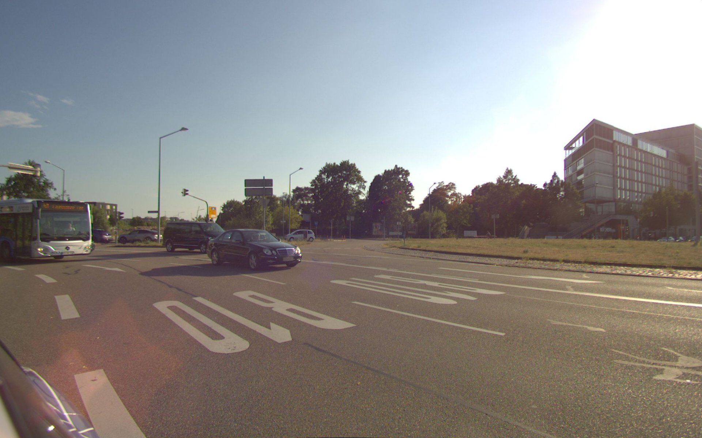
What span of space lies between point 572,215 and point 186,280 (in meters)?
70.1

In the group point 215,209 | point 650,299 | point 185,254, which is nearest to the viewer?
point 650,299

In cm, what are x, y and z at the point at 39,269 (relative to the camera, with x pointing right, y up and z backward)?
(-1267, -207, -1509)

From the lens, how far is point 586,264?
13.1 m

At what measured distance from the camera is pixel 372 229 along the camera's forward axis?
79853mm

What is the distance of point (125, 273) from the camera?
12889 millimetres

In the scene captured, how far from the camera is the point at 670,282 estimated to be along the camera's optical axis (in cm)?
949

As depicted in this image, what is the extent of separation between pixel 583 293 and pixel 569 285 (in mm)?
1323

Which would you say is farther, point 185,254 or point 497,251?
point 185,254

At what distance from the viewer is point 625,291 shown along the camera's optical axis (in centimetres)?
824

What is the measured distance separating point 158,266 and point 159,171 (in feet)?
67.7

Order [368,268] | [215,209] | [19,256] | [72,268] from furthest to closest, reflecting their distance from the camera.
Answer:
[215,209] → [19,256] → [72,268] → [368,268]

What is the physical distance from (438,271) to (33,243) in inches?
725

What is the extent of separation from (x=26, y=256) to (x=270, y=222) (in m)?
43.0

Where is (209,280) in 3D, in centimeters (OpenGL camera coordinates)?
(-401, -178, -1073)

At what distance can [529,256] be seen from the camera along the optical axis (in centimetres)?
1538

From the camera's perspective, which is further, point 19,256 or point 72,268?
point 19,256

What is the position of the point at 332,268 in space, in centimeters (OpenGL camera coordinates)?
(-48, -184, -1357)

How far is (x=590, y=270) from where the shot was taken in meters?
11.6

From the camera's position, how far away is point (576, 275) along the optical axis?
35.7 ft

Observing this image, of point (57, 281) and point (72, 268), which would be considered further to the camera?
point (72, 268)

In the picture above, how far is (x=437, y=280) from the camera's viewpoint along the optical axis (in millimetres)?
10226

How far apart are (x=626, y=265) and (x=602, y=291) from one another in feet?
18.1
